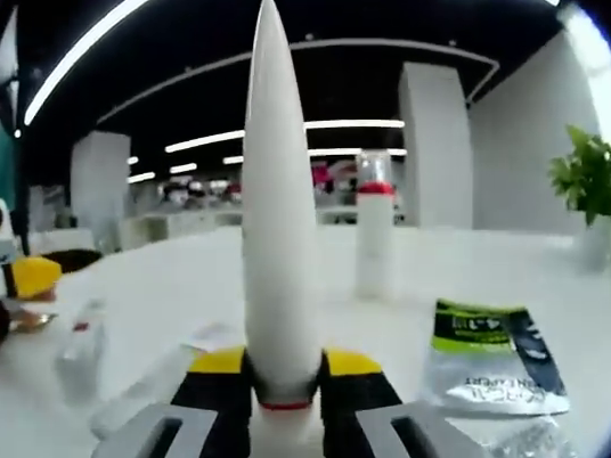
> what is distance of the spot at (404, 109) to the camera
270.8 centimeters
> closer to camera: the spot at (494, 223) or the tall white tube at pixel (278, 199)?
the tall white tube at pixel (278, 199)
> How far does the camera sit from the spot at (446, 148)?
225.9 centimeters
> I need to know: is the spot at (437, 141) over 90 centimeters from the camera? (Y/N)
Y
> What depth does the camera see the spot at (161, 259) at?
48.5 centimeters
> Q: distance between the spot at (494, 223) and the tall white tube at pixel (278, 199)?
363.8 centimeters
